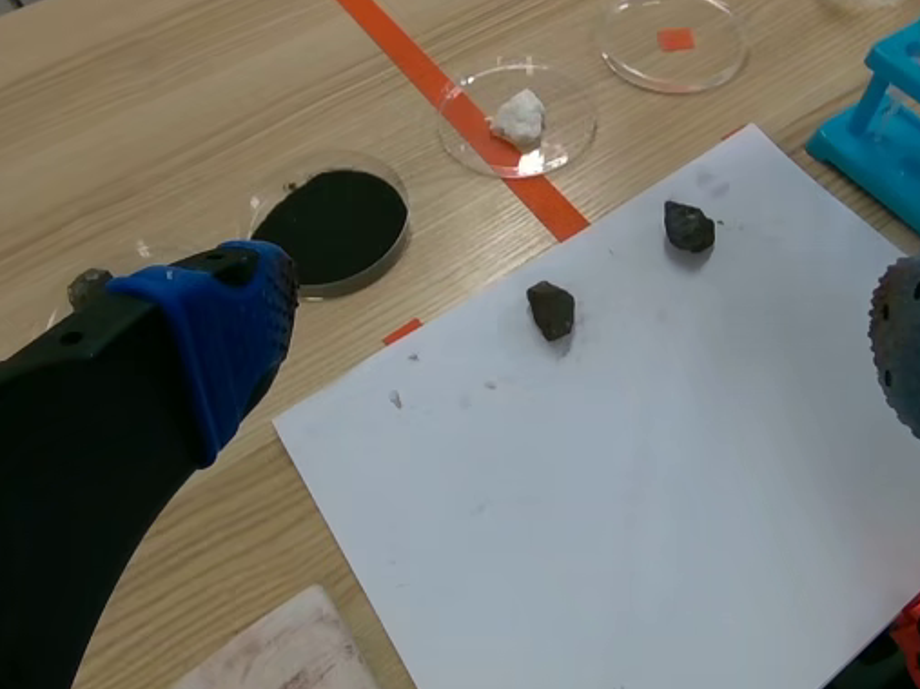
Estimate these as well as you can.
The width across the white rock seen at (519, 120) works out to 3 centimeters.
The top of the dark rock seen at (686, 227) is 2 centimeters above the table.
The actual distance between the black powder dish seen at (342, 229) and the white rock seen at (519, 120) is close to 11 centimeters.
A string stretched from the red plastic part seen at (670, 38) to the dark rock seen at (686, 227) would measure 16 centimeters.
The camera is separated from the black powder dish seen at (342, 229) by 37 centimeters.
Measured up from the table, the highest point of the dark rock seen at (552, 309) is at 2 centimeters.
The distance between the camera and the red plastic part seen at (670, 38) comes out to 45 centimeters.
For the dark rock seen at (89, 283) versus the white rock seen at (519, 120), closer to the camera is the dark rock.
